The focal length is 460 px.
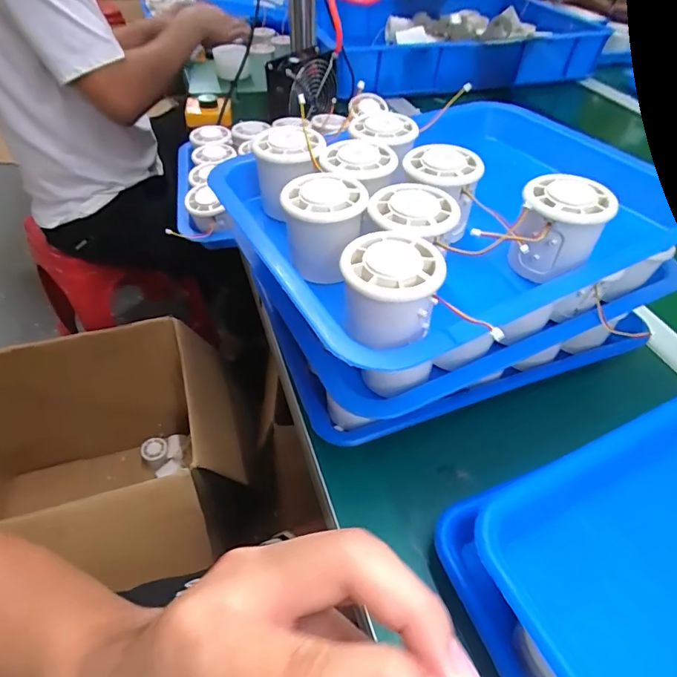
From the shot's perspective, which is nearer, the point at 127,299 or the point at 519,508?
the point at 519,508

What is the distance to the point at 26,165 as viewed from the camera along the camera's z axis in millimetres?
834

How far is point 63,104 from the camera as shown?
2.517 feet

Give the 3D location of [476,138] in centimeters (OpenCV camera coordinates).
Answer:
(15.0, -21.8, 49.7)

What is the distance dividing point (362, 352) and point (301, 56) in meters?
0.652

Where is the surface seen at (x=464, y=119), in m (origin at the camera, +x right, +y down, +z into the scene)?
(0.134, -0.233, 0.487)

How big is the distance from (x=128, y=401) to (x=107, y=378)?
8.1 cm

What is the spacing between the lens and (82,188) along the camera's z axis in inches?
34.72

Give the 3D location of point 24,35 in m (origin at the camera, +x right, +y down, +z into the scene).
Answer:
(-0.456, -0.441, 0.663)

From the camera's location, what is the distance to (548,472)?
0.264 meters

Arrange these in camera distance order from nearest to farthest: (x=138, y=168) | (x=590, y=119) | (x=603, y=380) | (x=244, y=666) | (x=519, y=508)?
1. (x=244, y=666)
2. (x=519, y=508)
3. (x=603, y=380)
4. (x=138, y=168)
5. (x=590, y=119)

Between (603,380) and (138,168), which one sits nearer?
(603,380)

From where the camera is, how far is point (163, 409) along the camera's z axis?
1067 millimetres

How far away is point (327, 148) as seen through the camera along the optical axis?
348mm

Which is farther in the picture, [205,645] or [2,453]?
[2,453]

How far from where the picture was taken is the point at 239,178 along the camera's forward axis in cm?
39.0

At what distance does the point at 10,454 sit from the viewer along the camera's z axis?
97.9 centimetres

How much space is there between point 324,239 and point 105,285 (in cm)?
95.1

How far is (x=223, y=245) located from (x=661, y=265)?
0.440 metres

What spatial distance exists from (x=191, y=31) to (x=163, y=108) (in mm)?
713

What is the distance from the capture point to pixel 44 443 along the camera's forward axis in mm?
1005

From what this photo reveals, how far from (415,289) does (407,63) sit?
83.3 centimetres

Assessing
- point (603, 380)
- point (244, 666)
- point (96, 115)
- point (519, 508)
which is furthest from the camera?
point (96, 115)
